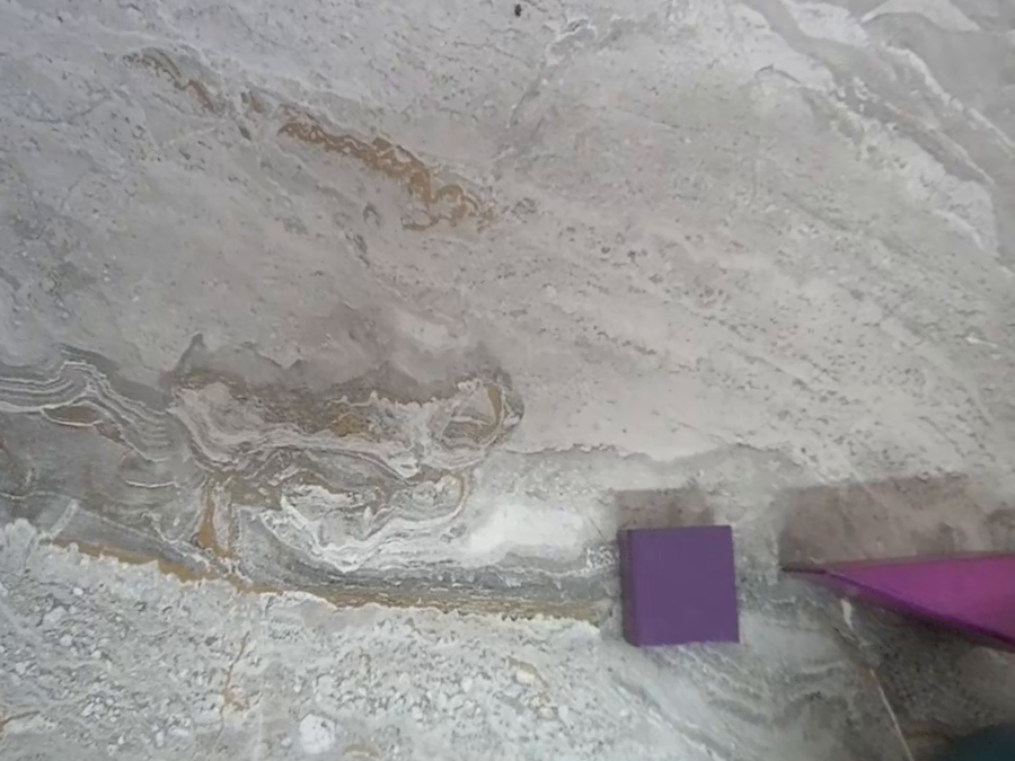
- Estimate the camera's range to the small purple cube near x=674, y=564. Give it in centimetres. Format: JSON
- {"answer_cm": 20.6}
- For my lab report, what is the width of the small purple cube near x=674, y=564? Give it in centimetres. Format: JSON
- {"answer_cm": 3.1}
